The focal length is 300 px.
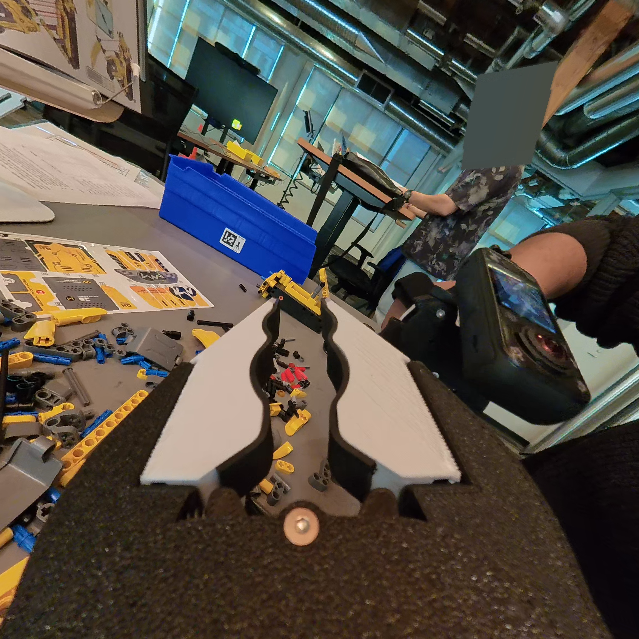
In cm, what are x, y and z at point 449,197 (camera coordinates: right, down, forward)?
(64.6, -60.3, 159.7)

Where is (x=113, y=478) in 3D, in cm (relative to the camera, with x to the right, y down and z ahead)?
(-4.2, 3.3, 5.9)

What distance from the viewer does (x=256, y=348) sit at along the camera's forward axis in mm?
99

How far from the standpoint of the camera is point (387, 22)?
3859 mm

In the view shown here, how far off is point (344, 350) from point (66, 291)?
0.918 ft

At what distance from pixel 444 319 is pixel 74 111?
0.39 meters

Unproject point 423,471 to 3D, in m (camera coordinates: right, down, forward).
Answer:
(0.022, 0.033, 0.064)

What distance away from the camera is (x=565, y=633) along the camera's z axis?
0.04 m

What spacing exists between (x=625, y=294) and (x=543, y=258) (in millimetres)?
89

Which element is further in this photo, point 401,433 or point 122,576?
point 401,433

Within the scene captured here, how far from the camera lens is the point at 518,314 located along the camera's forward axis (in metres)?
0.15

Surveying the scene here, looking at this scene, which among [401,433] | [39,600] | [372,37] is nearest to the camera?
[39,600]

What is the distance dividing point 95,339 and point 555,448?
17.33 inches

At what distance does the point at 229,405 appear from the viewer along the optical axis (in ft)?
0.25

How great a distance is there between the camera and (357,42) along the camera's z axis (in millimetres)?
4541

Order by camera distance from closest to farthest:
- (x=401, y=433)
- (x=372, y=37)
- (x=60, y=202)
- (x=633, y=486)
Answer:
(x=401, y=433), (x=633, y=486), (x=60, y=202), (x=372, y=37)

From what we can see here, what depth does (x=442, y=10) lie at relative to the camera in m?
3.62

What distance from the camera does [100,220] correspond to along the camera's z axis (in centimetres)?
39.9

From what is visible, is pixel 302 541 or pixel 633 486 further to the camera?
pixel 633 486

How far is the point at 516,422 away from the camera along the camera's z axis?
306.2cm

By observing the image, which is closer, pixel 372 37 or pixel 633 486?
pixel 633 486

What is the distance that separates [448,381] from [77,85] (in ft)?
1.30

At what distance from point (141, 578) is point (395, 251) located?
278.1cm
